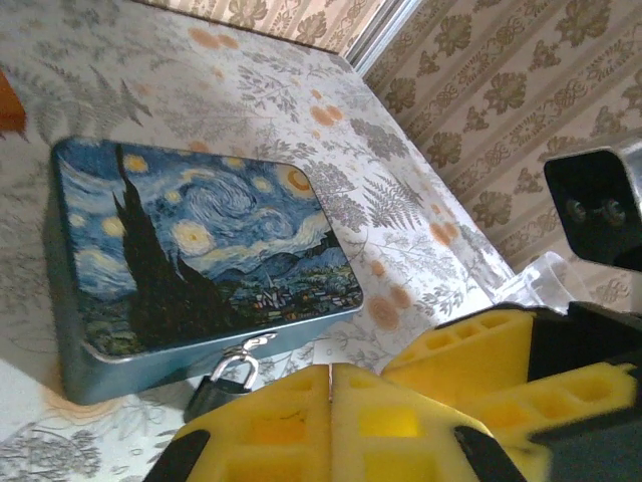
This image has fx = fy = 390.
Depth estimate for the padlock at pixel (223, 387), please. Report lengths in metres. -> Approx. 0.229 metres
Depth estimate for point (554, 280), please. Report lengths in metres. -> Approx. 0.483 metres
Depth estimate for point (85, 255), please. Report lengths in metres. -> Approx. 0.177 metres
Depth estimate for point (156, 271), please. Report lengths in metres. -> Approx. 0.194 metres
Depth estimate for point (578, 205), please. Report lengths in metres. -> Approx. 0.136 metres
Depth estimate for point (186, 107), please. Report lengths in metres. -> Approx. 0.397 metres
